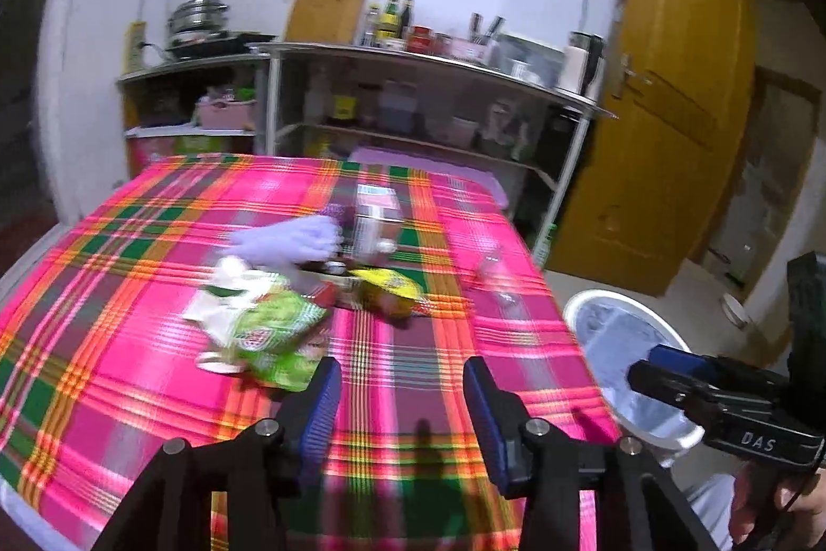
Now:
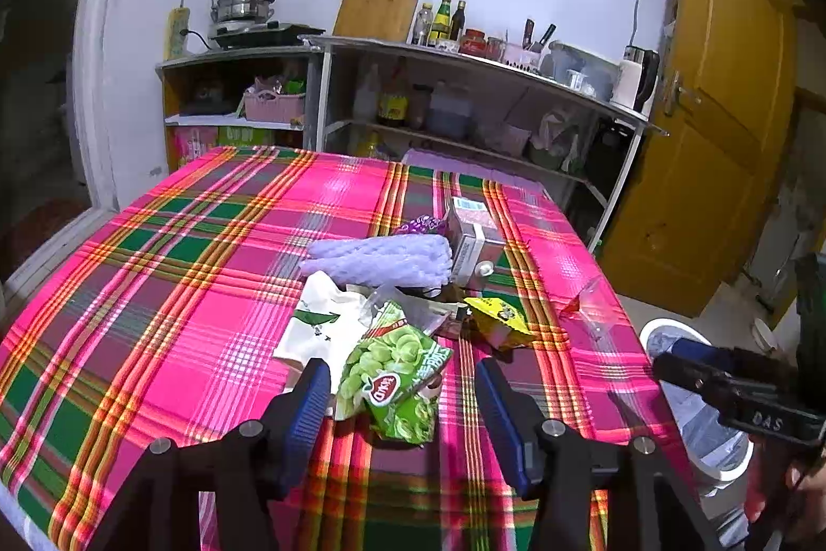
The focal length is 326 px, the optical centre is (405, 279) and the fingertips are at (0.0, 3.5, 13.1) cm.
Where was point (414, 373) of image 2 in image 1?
[287, 327]
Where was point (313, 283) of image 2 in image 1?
[224, 264]
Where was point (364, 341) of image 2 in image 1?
[253, 305]
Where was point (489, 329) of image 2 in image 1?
[379, 298]
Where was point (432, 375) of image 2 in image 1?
[308, 332]
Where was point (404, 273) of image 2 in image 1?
[293, 249]
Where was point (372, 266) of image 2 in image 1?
[272, 246]
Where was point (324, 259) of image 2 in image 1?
[241, 246]
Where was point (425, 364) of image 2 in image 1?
[298, 320]
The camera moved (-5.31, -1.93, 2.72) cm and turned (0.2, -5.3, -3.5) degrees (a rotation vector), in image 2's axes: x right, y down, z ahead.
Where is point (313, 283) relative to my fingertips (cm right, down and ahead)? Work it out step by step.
In image 1: (224, 264)
Lens distortion: too large to triangulate
Estimated depth ≈ 19.3 cm
Right of the camera ≈ -5.6 cm
Down from the camera ≈ 0.2 cm
Offset = (right, down, depth) − fingertips = (-5.6, 0.2, 19.3) − (0.0, 3.5, 13.1) = (-5.6, -3.3, 6.2) cm
Is that point where the fingertips would close? no
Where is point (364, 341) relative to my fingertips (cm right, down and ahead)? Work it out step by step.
In image 1: (253, 305)
Lens distortion: too large to triangulate
Estimated depth ≈ 15.5 cm
Right of the camera = (x − centre x) × depth ÷ focal length = (364 − 405) × 15.5 ÷ 326 = -1.9 cm
Down from the camera = (y − centre y) × depth ÷ focal length = (341 − 279) × 15.5 ÷ 326 = 2.9 cm
Offset = (right, down, depth) − fingertips = (-1.9, 2.9, 15.5) − (0.0, 3.5, 13.1) = (-1.9, -0.6, 2.4) cm
Is that point where the fingertips would close? no
